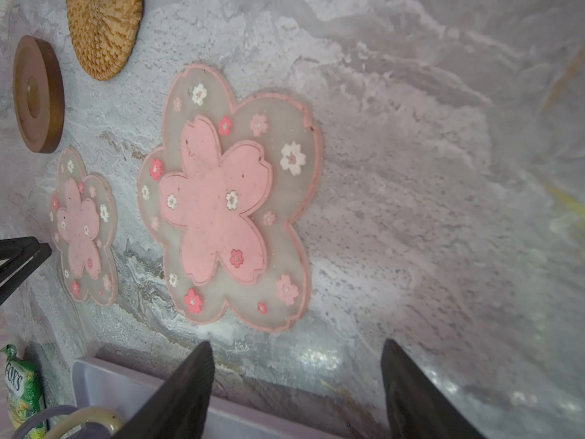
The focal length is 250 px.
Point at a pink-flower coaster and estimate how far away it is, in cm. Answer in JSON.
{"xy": [231, 176], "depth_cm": 14.1}
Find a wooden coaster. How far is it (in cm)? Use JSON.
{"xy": [38, 87], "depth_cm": 25.8}
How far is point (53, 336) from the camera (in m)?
0.341
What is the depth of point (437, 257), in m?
0.095
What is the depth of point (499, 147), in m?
0.082
